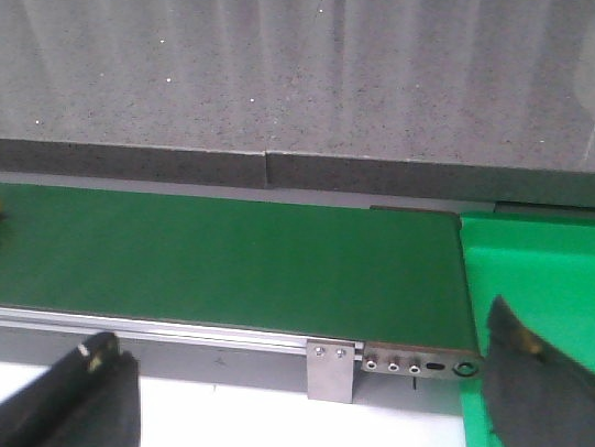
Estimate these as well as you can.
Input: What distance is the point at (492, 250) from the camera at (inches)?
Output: 21.3 in
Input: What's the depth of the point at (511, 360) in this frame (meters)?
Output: 0.101 m
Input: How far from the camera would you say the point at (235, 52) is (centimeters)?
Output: 72.9 cm
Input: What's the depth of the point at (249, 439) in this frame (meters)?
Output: 0.393 m
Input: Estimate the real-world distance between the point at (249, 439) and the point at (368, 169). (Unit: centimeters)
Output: 26.1 cm
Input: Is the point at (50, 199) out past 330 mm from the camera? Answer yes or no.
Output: Yes
